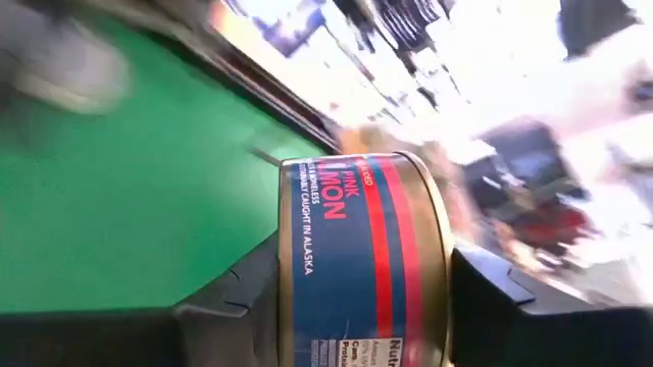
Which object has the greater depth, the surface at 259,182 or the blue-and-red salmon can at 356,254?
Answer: surface at 259,182
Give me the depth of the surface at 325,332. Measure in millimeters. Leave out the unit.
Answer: 78
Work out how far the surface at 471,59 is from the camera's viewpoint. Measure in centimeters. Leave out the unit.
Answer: 313.0
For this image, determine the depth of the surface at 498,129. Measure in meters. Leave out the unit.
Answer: 3.350
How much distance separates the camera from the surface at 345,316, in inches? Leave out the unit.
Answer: 3.1
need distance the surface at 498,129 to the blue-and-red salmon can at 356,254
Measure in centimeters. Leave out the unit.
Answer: 371.4
